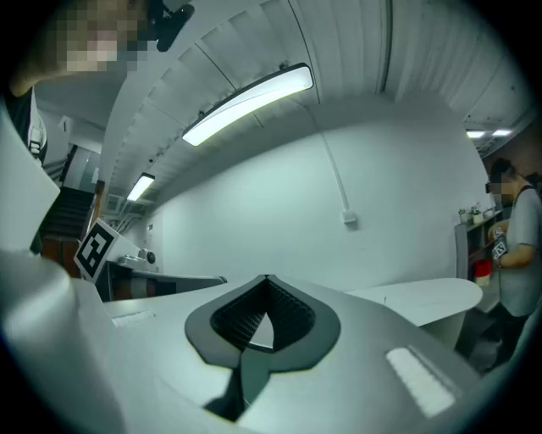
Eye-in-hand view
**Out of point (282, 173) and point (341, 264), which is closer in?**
point (341, 264)

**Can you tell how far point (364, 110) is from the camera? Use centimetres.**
88.1 centimetres

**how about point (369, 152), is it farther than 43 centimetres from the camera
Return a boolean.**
true

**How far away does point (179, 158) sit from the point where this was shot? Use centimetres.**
166.7 centimetres

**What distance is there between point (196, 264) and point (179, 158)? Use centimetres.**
162.2 centimetres

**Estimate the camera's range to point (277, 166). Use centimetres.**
120.6 centimetres

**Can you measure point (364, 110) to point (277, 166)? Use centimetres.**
108.1 centimetres

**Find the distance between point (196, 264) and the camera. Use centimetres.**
154.4 centimetres

